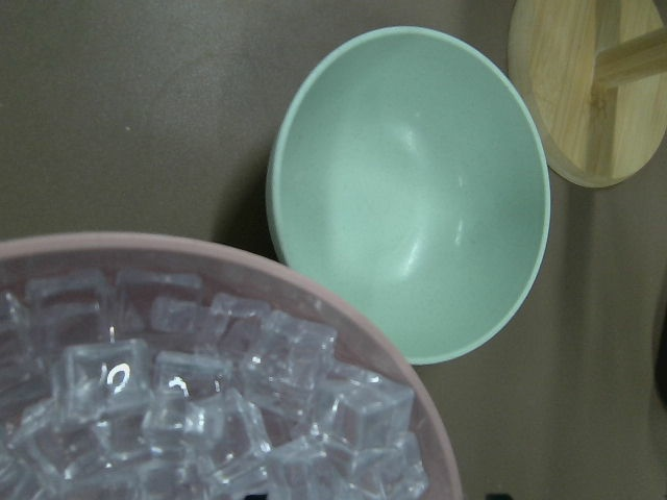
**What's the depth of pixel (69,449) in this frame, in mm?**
140 mm

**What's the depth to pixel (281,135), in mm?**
167 mm

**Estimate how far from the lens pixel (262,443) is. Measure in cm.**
15.2 cm

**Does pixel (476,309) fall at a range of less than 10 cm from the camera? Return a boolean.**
False

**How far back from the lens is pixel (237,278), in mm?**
134 mm

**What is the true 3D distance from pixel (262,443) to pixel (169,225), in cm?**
10.1 cm

